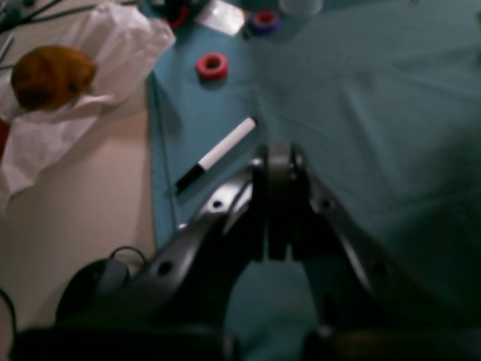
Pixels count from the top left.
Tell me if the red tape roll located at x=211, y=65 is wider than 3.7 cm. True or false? true
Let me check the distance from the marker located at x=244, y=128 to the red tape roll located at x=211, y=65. approx. 15.1 cm
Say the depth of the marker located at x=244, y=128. approx. 38.4 cm
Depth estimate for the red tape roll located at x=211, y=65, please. approx. 45.2 cm
